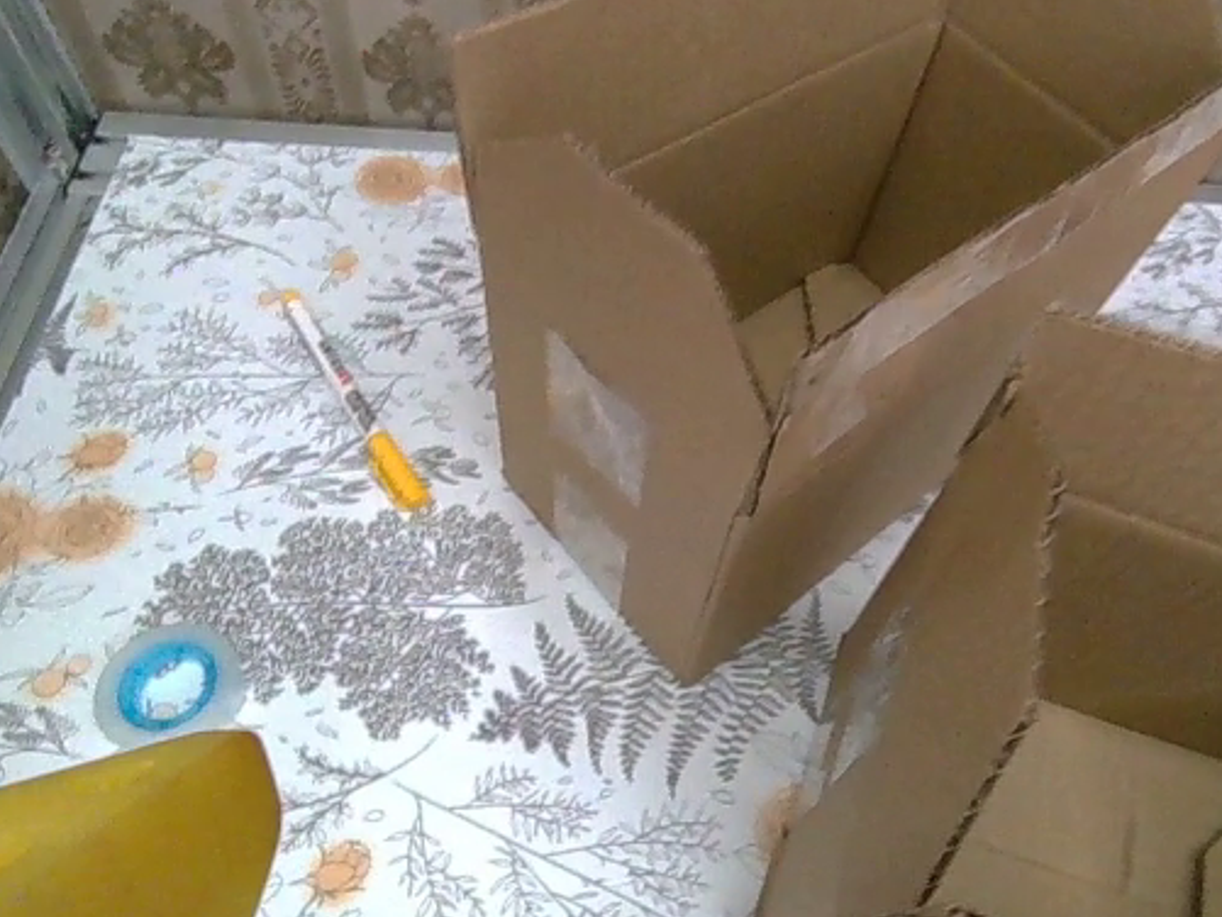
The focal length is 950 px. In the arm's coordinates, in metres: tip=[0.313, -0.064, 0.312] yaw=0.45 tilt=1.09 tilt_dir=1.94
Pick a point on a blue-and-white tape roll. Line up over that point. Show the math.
Blue-and-white tape roll: pixel (174, 681)
Where the gripper would land: below the picture
Offset right in the picture ≈ -0.184 m
Offset up in the picture ≈ 0.111 m
Picture right, in the arm's axes = (cos(yaw), sin(yaw)) = (cos(0.45), sin(0.45)) = (0.900, 0.435)
Picture up, in the arm's axes = (-sin(yaw), cos(yaw)) = (-0.435, 0.900)
Move = offset right × picture right + offset up × picture up = -0.184 × (0.900, 0.435) + 0.111 × (-0.435, 0.900) = (-0.214, 0.020) m
Goal = tip + move = (0.313, -0.064) + (-0.214, 0.020) = (0.099, -0.044) m
Distance to move = √((-0.214)² + 0.020²) = 0.215 m
Lined up before moving (within 0.02 m)? 0.215 ≥ 0.02, so no
